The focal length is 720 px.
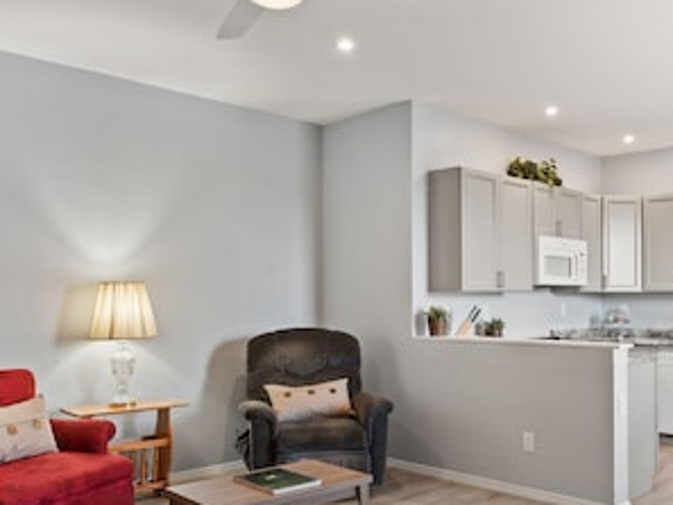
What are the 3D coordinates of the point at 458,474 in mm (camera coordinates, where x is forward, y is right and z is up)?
(4913, 877, -1580)

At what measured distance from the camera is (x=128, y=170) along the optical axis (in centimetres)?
513

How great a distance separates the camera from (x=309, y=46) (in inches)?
171

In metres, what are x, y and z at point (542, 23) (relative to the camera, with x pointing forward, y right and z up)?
(3.87, 1.13, 1.24)

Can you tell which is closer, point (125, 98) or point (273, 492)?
point (273, 492)

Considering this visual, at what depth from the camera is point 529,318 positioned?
6246mm

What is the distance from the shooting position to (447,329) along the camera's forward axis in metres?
5.34

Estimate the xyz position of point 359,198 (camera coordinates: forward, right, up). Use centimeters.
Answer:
(580, 21, 42)

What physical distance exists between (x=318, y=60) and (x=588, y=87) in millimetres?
1888

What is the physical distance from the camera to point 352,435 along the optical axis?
4531 millimetres

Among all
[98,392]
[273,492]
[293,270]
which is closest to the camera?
[273,492]

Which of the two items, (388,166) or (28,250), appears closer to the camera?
(28,250)

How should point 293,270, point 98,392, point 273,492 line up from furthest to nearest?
point 293,270
point 98,392
point 273,492

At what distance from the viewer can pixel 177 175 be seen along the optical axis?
17.6 ft

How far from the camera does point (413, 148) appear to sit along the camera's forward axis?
5.38 m

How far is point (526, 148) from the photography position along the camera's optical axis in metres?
6.38

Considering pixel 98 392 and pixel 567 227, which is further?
pixel 567 227

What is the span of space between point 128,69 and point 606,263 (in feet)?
14.5

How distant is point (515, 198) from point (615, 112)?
3.38 ft

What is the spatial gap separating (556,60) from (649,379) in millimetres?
2123

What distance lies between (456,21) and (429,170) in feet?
5.54

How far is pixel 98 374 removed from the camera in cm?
488

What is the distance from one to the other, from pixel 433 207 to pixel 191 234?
178 centimetres
